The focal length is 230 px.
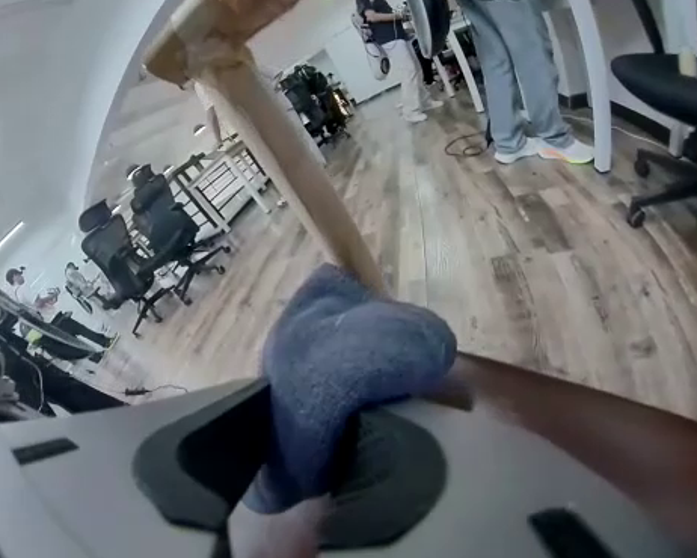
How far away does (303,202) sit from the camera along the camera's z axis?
0.355ft

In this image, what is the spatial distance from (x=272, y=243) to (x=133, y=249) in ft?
4.155

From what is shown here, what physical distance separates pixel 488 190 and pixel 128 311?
3724mm

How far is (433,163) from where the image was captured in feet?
4.285

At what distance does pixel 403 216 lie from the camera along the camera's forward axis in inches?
42.29

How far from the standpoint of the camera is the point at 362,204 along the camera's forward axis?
1.337m

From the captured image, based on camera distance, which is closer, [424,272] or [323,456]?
[323,456]

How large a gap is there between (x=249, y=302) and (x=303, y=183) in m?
1.205

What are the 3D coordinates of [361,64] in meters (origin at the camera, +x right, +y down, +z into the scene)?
(0.456, -4.144, 3.493)

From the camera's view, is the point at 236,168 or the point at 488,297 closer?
the point at 488,297

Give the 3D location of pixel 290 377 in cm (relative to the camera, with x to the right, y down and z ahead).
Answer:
(-2.1, 3.9, 8.3)

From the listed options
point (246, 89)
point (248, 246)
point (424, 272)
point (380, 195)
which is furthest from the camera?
point (248, 246)

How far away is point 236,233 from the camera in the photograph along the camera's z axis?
2.255 metres

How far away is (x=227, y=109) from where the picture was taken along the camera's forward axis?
74 mm

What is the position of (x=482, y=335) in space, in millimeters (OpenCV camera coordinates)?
(348, 144, 565)

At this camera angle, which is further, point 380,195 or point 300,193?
point 380,195

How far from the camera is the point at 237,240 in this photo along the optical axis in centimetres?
204.1

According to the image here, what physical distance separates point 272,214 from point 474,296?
1896mm

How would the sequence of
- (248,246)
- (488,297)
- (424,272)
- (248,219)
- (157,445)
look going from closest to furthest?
(157,445), (488,297), (424,272), (248,246), (248,219)

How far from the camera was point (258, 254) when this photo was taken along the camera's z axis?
1.558 metres

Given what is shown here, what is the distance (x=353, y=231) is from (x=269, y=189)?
327.8 cm

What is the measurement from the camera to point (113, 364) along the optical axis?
1.461m

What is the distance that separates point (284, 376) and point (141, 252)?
7.400 ft
